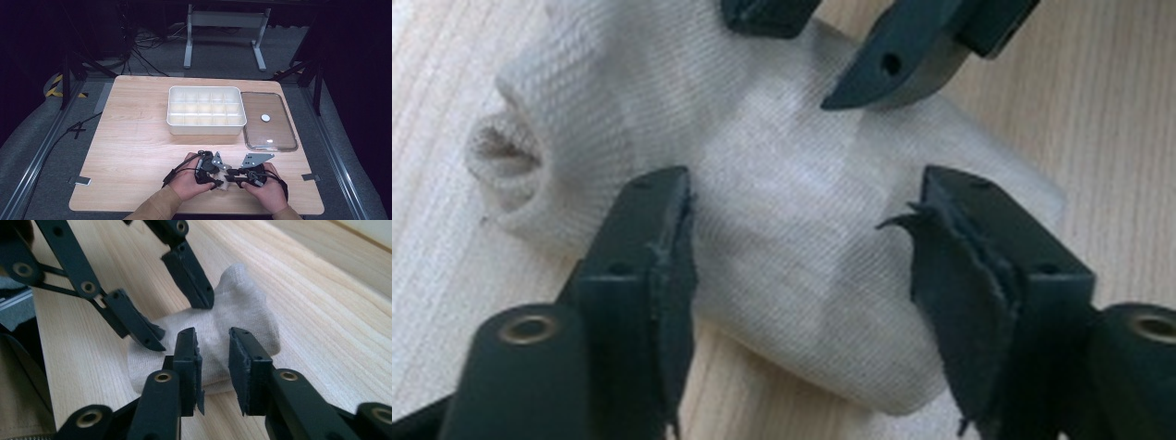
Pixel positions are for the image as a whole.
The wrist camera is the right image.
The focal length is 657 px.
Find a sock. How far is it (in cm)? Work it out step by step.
Location: (634, 68)
Endpoints: (537, 38), (910, 295)
Size in pixels = √((910 - 537)² + (295 - 38)²) = 453 px
Real size ≈ 6.5 cm
Distance from the camera = focal length × real size / size in pixels = 657 × 6.5 / 453 = 9.4 cm
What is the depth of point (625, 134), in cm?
9.5
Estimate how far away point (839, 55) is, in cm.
11.7
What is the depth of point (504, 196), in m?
0.105
